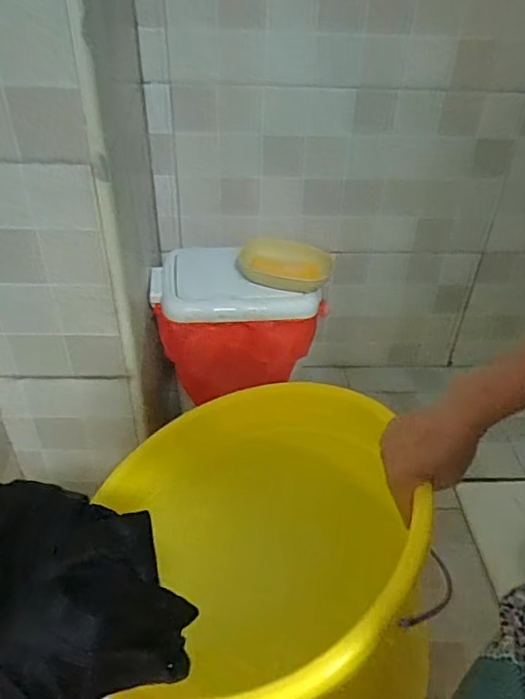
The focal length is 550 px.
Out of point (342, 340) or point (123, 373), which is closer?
point (123, 373)

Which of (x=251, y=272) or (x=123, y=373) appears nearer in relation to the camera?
(x=123, y=373)

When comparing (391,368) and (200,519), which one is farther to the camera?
(391,368)

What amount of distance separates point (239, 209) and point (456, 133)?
41.4 centimetres

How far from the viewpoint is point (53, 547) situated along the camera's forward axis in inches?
12.86

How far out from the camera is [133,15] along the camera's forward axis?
82.5cm

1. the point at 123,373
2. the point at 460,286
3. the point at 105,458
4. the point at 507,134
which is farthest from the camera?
the point at 460,286

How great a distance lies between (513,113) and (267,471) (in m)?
0.79

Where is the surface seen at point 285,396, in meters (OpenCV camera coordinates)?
(0.028, 0.058, 0.661)

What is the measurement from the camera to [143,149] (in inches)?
37.48

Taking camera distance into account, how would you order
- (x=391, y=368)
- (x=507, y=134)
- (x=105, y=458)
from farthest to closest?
(x=391, y=368) > (x=507, y=134) > (x=105, y=458)

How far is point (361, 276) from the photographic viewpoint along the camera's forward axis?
1132mm

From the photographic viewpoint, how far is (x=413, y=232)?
1.07m

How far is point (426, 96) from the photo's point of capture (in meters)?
0.91

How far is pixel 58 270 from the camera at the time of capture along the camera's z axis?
662mm

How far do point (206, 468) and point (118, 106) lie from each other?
0.61m

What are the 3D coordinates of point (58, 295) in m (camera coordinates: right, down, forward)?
(-0.255, -0.068, 0.684)

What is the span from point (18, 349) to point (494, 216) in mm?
905

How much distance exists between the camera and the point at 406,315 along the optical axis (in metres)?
1.21

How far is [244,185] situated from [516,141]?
51.1 centimetres

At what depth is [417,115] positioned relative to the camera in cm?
93.7

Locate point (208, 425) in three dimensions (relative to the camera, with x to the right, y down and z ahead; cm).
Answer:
(-6.6, 9.3, 67.2)

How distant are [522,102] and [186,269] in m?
0.67
